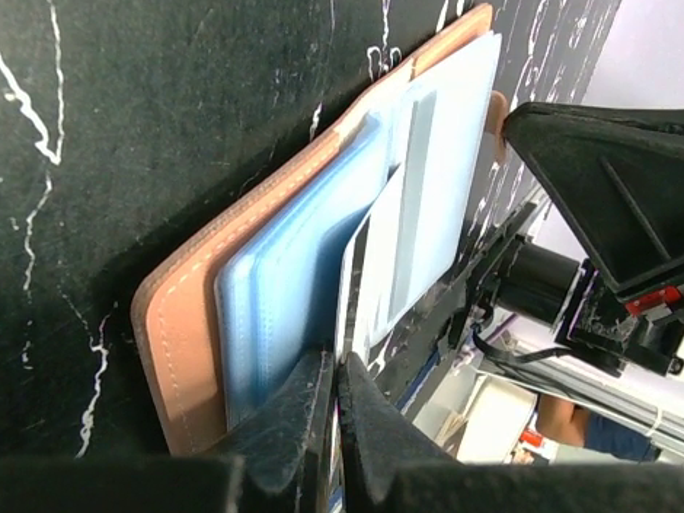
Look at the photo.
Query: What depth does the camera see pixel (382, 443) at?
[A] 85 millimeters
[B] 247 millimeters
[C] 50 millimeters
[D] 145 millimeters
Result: A
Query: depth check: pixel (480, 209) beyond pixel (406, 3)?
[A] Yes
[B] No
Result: A
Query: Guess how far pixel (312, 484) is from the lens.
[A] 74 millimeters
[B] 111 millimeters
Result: A
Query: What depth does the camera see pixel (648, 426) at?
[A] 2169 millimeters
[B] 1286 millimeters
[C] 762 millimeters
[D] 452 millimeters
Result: C
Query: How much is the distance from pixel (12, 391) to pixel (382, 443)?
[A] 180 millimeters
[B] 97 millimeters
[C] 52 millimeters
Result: C
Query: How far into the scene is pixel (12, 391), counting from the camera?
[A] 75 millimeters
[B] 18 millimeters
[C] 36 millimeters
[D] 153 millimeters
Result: A
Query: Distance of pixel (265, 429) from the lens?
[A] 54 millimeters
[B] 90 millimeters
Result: B
